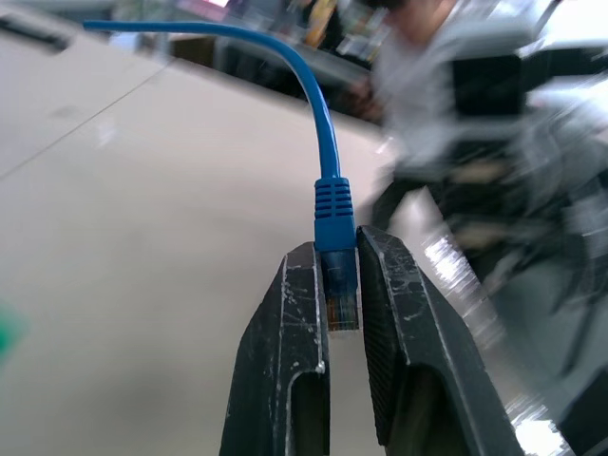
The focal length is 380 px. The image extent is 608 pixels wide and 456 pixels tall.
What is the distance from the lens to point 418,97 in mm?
192

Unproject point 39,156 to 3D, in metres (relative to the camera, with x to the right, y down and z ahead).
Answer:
(-0.213, -0.059, 0.297)

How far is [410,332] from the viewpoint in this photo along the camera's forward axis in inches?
2.38

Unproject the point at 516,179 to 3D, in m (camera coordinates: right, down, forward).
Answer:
(0.099, -0.024, 0.174)

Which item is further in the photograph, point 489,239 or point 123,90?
point 123,90

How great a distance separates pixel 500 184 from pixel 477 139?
0.96 inches

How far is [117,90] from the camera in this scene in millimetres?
462

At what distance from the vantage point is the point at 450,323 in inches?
2.50

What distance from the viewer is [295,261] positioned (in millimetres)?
84

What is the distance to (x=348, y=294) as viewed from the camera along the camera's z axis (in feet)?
0.291

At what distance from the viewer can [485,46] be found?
16.2 cm

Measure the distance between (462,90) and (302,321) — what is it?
0.159 metres

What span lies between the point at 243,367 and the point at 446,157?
155 millimetres

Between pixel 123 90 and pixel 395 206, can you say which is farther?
pixel 123 90

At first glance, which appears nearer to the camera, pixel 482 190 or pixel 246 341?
pixel 246 341

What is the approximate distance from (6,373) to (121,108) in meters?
0.339

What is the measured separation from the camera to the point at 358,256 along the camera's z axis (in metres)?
0.091
